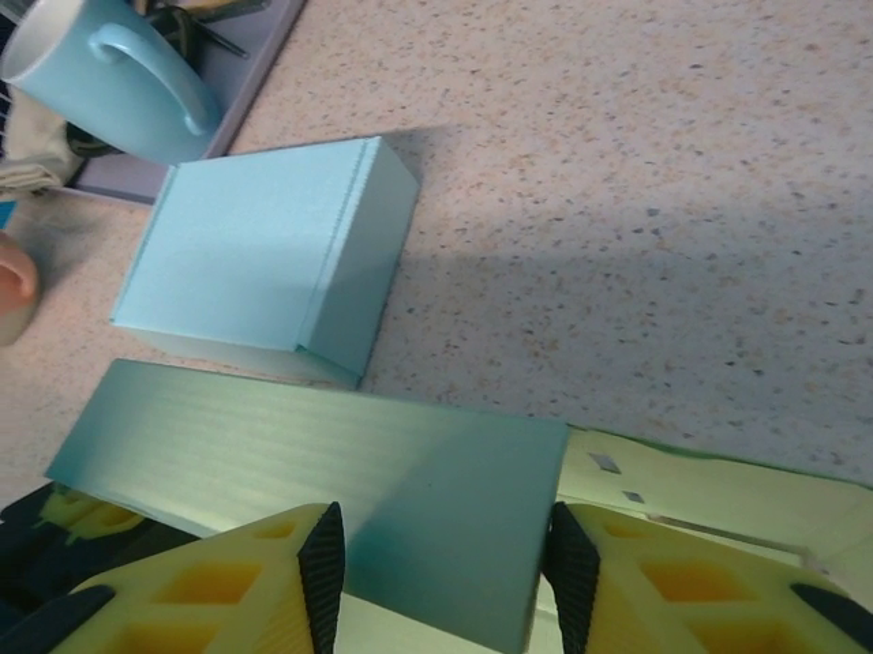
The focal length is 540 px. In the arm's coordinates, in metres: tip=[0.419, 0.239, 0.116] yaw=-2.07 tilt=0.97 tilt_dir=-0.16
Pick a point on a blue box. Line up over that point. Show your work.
Blue box: pixel (262, 271)
Spot straight below the gripper: (452, 531)
Offset right in the picture ~ -0.119 m
Offset up in the picture ~ 0.118 m
Picture right, in the arm's axes = (cos(yaw), sin(yaw)) = (cos(-2.07), sin(-2.07)) = (-0.479, -0.878)
Picture up, in the arm's axes = (-sin(yaw), cos(yaw)) = (0.878, -0.479)
Move = offset right * picture right + offset up * picture up = -0.119 * (-0.479, -0.878) + 0.118 * (0.878, -0.479) = (0.161, 0.048) m
New position = tip + move = (0.419, 0.239) + (0.161, 0.048) = (0.580, 0.287) m
Length of the move = sqrt(0.161**2 + 0.048**2) = 0.168 m
Lined up already (within 0.02 m)? 0.168 >= 0.02, so no
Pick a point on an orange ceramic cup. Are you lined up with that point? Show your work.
Orange ceramic cup: pixel (19, 279)
Spot straight below the gripper: (452, 531)
Offset right in the picture ~ -0.393 m
Offset up in the picture ~ 0.198 m
Picture right, in the arm's axes = (cos(yaw), sin(yaw)) = (cos(-2.07), sin(-2.07)) = (-0.479, -0.878)
Picture up, in the arm's axes = (-sin(yaw), cos(yaw)) = (0.878, -0.479)
Move = offset right * picture right + offset up * picture up = -0.393 * (-0.479, -0.878) + 0.198 * (0.878, -0.479) = (0.362, 0.250) m
New position = tip + move = (0.419, 0.239) + (0.362, 0.250) = (0.781, 0.489) m
Length of the move = sqrt(0.362**2 + 0.250**2) = 0.440 m
Lined up (within 0.02 m)? 0.440 >= 0.02, so no
